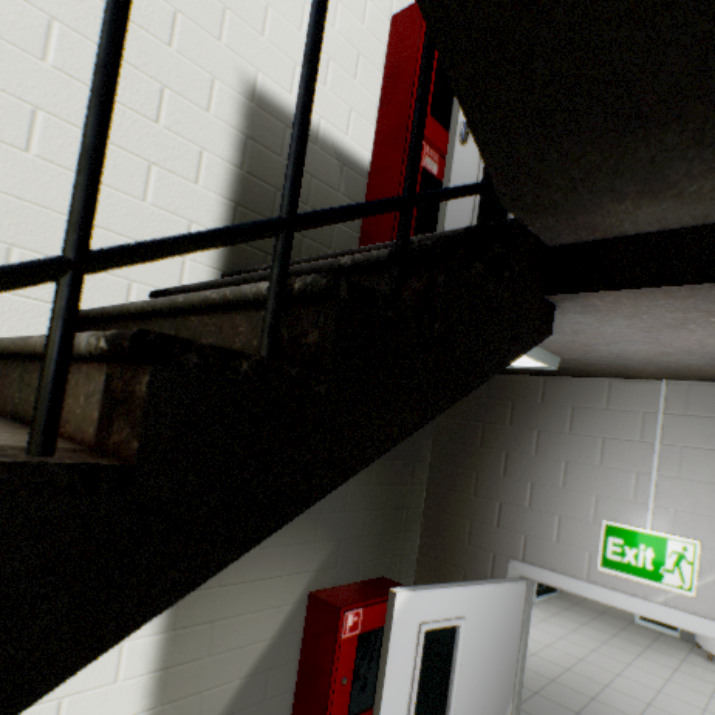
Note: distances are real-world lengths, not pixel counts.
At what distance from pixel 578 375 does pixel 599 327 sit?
1231mm

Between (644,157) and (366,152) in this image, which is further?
(366,152)

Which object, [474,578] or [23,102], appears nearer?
[23,102]

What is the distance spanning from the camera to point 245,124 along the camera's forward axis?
2516mm

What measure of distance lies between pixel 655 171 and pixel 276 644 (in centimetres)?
274

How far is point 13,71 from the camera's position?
189 centimetres

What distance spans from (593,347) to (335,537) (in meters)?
1.82

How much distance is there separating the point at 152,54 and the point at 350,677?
313 centimetres

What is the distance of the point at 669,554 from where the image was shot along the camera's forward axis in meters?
2.36

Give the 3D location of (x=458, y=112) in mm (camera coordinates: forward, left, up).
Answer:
(2688, -545, 1271)

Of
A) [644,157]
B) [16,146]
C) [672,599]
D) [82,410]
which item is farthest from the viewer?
[672,599]

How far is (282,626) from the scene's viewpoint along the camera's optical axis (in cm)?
264

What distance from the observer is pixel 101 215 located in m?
2.07

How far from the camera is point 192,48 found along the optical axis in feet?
7.67

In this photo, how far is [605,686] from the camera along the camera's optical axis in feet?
18.8

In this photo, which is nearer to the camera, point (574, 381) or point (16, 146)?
point (16, 146)

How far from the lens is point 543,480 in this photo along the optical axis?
9.63ft

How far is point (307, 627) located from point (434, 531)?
3.68 feet

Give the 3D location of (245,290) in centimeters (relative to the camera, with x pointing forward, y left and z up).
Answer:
(107, 23, 13)

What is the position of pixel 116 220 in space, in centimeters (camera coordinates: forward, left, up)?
(211, 94, 53)

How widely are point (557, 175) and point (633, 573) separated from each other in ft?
7.46

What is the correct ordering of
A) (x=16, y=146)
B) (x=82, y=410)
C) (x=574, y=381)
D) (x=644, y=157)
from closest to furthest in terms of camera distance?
1. (x=82, y=410)
2. (x=644, y=157)
3. (x=16, y=146)
4. (x=574, y=381)

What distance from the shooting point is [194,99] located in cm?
234
